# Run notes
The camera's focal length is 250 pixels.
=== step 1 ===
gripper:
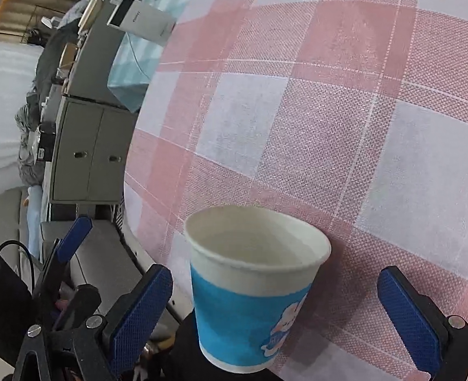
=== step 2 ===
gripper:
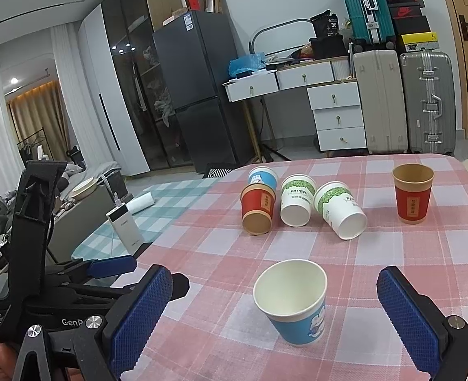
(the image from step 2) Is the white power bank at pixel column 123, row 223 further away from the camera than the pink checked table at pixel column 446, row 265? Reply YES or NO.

YES

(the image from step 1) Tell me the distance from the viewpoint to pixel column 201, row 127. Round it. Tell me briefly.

Roughly 9 inches from the viewpoint.

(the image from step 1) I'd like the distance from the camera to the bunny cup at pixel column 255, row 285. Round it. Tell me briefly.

Roughly 4 inches.

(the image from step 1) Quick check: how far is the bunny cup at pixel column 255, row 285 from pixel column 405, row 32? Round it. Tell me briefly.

Close to 7 inches.

